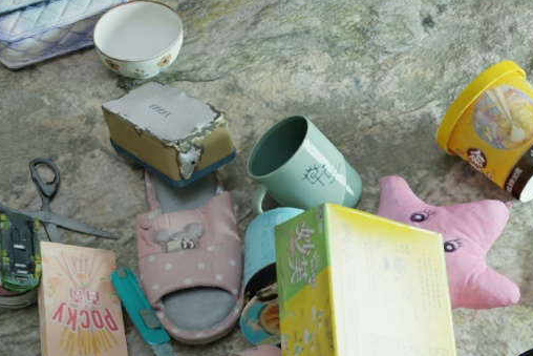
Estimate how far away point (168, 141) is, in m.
1.067
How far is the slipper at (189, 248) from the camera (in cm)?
103.7
